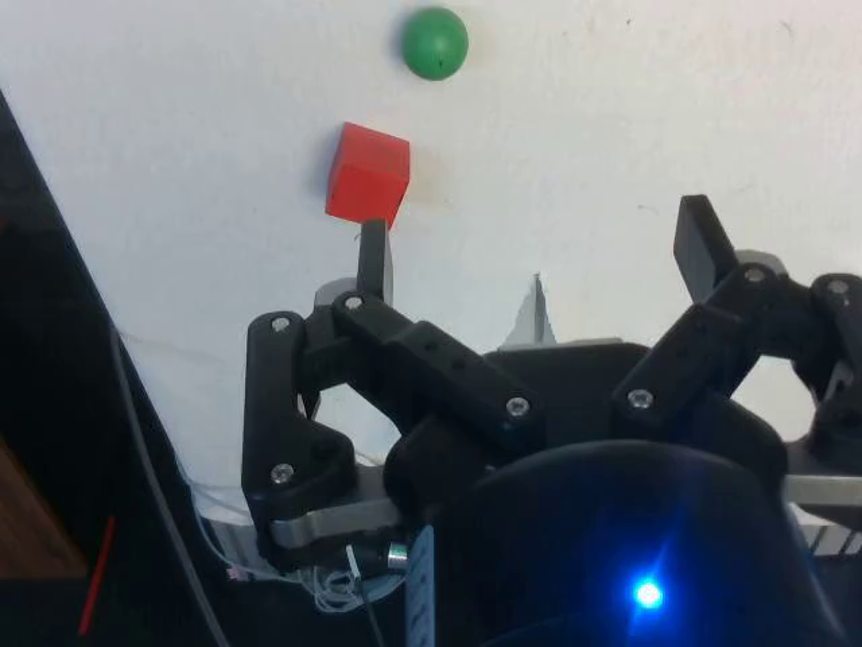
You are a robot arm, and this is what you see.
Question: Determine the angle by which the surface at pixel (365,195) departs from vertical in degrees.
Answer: 88

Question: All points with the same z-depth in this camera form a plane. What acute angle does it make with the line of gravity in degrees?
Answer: 45

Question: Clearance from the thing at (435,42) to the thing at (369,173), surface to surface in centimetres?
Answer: 6.6

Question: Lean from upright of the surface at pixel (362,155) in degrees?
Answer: 2

